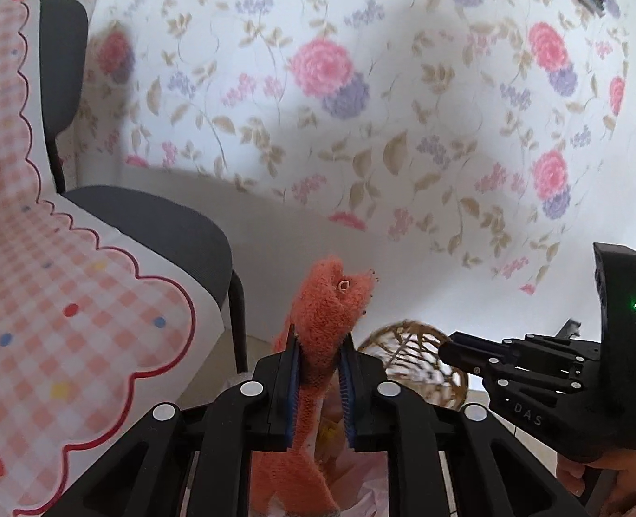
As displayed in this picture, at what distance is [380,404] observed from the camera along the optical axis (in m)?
0.070

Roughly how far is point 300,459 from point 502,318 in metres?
0.721

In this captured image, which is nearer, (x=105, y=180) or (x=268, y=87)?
(x=268, y=87)

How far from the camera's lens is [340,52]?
391mm

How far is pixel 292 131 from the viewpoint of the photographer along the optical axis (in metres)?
0.475

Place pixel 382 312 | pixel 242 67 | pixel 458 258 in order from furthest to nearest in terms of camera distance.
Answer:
pixel 382 312, pixel 458 258, pixel 242 67

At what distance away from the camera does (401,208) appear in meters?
0.523

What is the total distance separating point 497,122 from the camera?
0.405 m

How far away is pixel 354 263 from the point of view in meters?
0.599

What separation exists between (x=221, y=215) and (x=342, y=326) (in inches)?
21.34

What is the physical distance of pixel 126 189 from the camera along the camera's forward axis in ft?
1.092

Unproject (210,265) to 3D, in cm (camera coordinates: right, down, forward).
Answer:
(-10.5, 0.7, 26.6)

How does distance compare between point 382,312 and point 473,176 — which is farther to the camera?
point 382,312

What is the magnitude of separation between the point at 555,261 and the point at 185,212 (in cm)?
76.8

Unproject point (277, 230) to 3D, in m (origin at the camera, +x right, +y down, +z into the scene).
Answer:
(-0.084, -0.057, 0.585)

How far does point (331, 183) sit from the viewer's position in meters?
0.517

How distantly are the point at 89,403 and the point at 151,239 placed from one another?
180 millimetres

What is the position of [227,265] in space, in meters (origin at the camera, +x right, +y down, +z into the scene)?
(-0.094, 0.007, 0.289)

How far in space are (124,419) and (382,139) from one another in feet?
1.680

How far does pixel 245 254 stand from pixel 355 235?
0.248 meters

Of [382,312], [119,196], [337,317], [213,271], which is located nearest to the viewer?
[337,317]

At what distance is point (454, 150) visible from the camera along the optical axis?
45.0cm

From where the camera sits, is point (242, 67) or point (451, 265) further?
point (451, 265)
